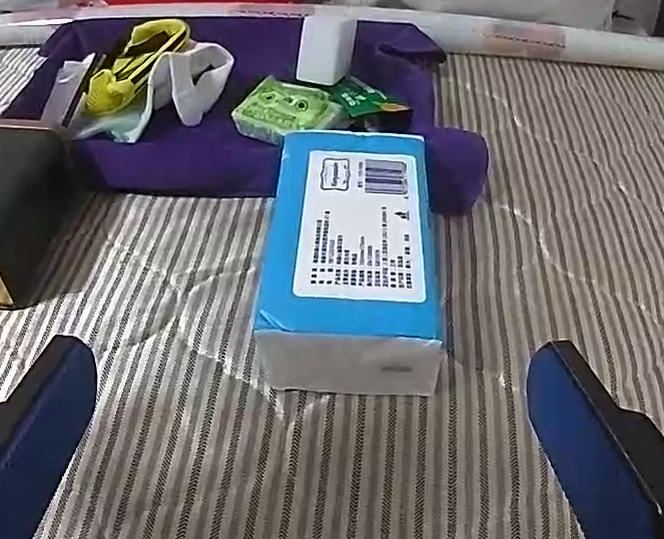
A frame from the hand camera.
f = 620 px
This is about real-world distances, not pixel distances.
The distance of the point at (652, 89) from the point at (517, 401) is about 16 inches.
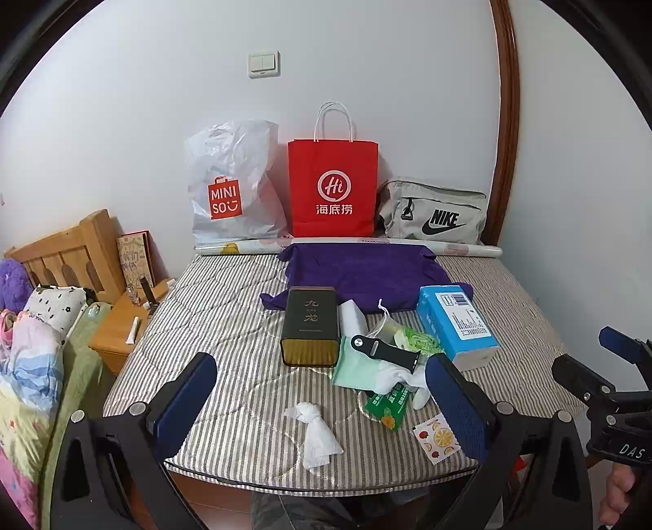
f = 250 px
The distance of the point at (167, 280) from the point at (349, 467) is about 36 inches.
